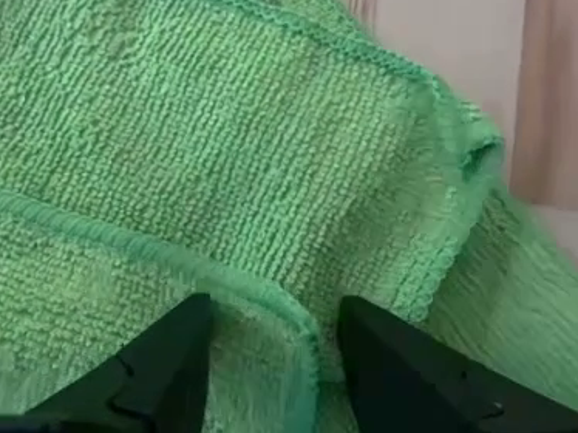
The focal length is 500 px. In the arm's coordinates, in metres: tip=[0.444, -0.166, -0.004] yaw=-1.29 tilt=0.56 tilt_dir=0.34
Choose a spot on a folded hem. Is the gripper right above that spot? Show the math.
Folded hem: at (266, 299)
Where the gripper would land: (285, 320)
Gap right in the image ≈ -0.004 m
Gap up in the image ≈ 0.004 m
Image right, in the arm's axes = (cos(yaw), sin(yaw)) = (cos(-1.29), sin(-1.29)) = (0.277, -0.961)
Image up, in the arm's axes = (-sin(yaw), cos(yaw)) = (0.961, 0.277)
Move = gap right × image right + gap up × image up = -0.004 × (0.277, -0.961) + 0.004 × (0.961, 0.277) = (0.003, 0.005) m
Target = tip + move = (0.444, -0.166) + (0.003, 0.005) = (0.447, -0.161) m
Length of the move = √(0.003² + 0.005²) = 0.006 m
Lined up (within 0.02 m)? 0.006 < 0.02, so yes
